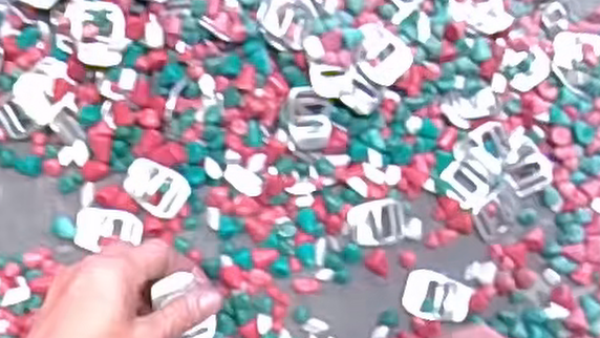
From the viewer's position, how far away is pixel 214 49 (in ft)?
1.600

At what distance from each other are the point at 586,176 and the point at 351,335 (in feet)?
0.625

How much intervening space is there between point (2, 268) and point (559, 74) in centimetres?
38.7

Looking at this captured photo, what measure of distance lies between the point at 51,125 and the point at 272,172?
143mm

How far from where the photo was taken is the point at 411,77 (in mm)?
520

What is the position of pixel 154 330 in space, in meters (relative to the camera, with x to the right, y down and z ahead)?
(-0.069, 0.077, 0.373)

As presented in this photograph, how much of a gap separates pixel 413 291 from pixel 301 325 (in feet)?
0.251

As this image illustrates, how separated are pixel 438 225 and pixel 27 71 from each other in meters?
0.283

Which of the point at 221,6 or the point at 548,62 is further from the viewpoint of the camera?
the point at 548,62

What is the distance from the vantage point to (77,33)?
480 mm

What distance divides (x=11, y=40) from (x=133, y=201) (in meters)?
0.129

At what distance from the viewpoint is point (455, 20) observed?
52.9cm

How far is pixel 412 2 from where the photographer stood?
0.520 m

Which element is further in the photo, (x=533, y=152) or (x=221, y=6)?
(x=533, y=152)

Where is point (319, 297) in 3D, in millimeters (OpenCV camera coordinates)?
(12, 82, 501)

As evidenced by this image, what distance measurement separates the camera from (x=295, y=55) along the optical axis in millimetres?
495

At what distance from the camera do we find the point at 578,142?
538 mm

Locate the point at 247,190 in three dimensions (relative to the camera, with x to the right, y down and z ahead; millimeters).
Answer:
(-34, 14, 505)

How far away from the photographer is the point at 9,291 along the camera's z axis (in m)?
0.466

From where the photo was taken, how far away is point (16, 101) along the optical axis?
19.55 inches
